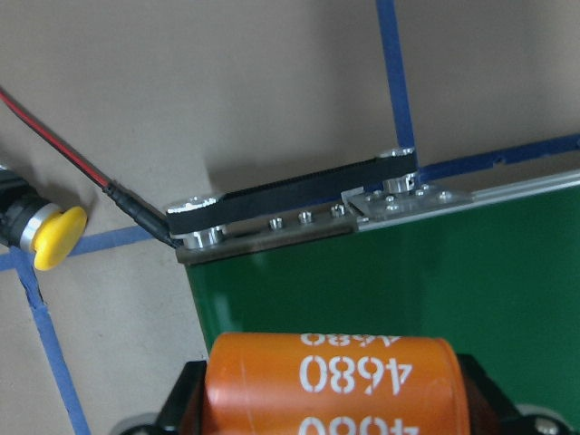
In terms of distance to the camera, which is greater: the spot at (311, 244) or the spot at (434, 81)?
Answer:
the spot at (434, 81)
Order the spot at (98, 62) and the spot at (378, 306) by distance to the camera: which is closest?
Answer:
the spot at (378, 306)
Let me know whether the spot at (141, 85) is farther from the camera than 10 centimetres.
Answer:
yes
distance camera the spot at (528, 220)
Answer:
18.7 centimetres
In three-dimensional space, how far apart are the spot at (528, 220) and the spot at (134, 189)?
Answer:
20.6 centimetres
What distance is the spot at (134, 189) from the camera at?
Answer:
24.5 centimetres
